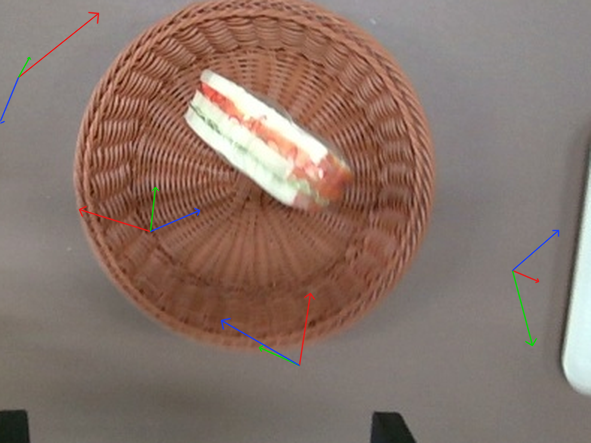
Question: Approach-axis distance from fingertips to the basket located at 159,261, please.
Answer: About 14.4 inches along the axis.

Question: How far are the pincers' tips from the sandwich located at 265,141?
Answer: Around 10.8 inches, I'd say.

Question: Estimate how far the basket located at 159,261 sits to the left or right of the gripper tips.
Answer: About 2.6 inches to the left.

